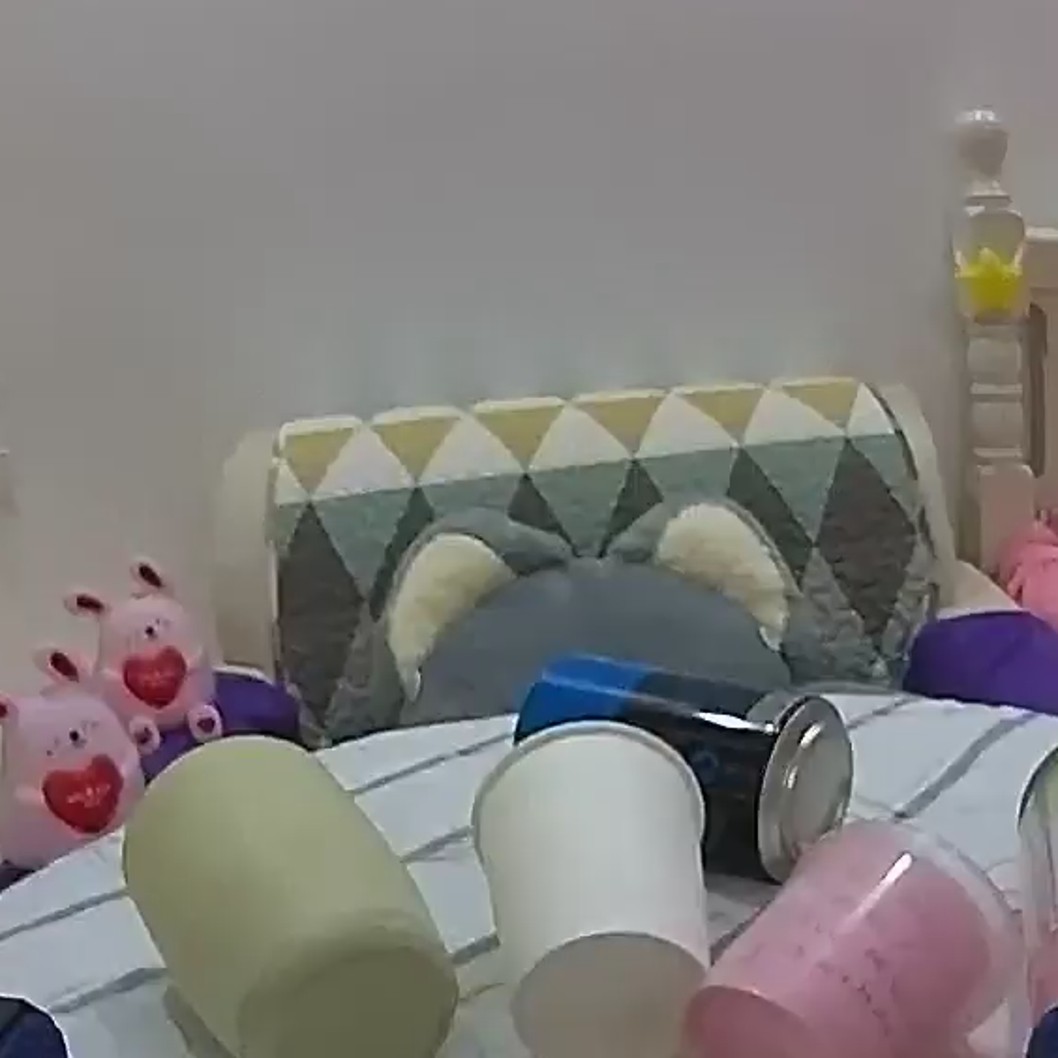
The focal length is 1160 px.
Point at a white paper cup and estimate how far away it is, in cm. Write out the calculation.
Position in the image: (589, 813)
Edge pixels: (492, 903), (705, 894)
Apparent span = √((705 − 492)² + (903 − 894)²) = 213 px
True span ≈ 5.8 cm
Depth = focal length × true span ÷ apparent span = 1160 × 5.8 ÷ 213 = 31.6 cm
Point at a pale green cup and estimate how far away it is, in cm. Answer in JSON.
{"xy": [287, 923], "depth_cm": 28.1}
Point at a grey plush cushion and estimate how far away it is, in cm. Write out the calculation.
Position in the image: (580, 610)
Edge pixels: (431, 647), (749, 618)
Apparent span = √((749 − 431)² + (647 − 618)²) = 319 px
True span ≈ 27.9 cm
Depth = focal length × true span ÷ apparent span = 1160 × 27.9 ÷ 319 = 101.5 cm
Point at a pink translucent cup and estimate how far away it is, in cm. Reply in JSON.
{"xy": [841, 1008], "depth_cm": 24.4}
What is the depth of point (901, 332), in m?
1.23
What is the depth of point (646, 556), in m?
1.04
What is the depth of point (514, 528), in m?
1.08
